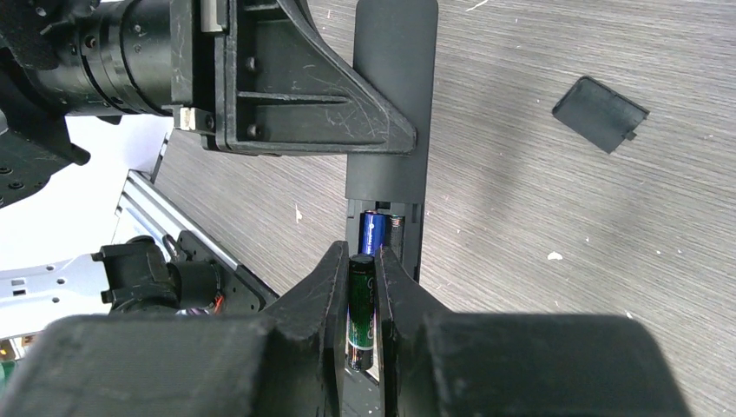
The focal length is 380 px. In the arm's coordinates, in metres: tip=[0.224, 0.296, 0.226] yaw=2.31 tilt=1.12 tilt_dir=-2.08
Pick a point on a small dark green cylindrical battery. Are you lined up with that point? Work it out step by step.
Small dark green cylindrical battery: pixel (361, 273)
Spot straight below the gripper: (498, 259)
Offset right in the image ~ 0.012 m, ignoring height (the point only appears left of the landing spot because of the viewpoint)
Offset up in the image ~ -0.008 m
Image right, in the arm's axes = (cos(yaw), sin(yaw)) = (cos(2.31), sin(2.31)) = (-0.674, 0.739)
Image up, in the arm's axes = (-sin(yaw), cos(yaw)) = (-0.739, -0.674)
Move = offset right * image right + offset up * image up = 0.012 * (-0.674, 0.739) + (-0.008) * (-0.739, -0.674) = (-0.002, 0.014) m
New position = tip + move = (0.224, 0.296) + (-0.002, 0.014) = (0.222, 0.310) m
Distance to move = sqrt((-0.002)**2 + 0.014**2) = 0.014 m
Lined up (within 0.02 m)? 0.014 < 0.02, so yes
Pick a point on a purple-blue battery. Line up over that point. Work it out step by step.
Purple-blue battery: pixel (374, 221)
Spot straight below the gripper: (498, 259)
Offset right in the image ~ -0.011 m
Offset up in the image ~ 0.016 m
Image right, in the arm's axes = (cos(yaw), sin(yaw)) = (cos(2.31), sin(2.31)) = (-0.674, 0.739)
Image up, in the arm's axes = (-sin(yaw), cos(yaw)) = (-0.739, -0.674)
Move = offset right * image right + offset up * image up = -0.011 * (-0.674, 0.739) + 0.016 * (-0.739, -0.674) = (-0.004, -0.019) m
New position = tip + move = (0.224, 0.296) + (-0.004, -0.019) = (0.220, 0.277) m
Distance to move = sqrt((-0.004)**2 + (-0.019)**2) = 0.019 m
Already lined up (within 0.02 m)? 0.019 < 0.02, so yes
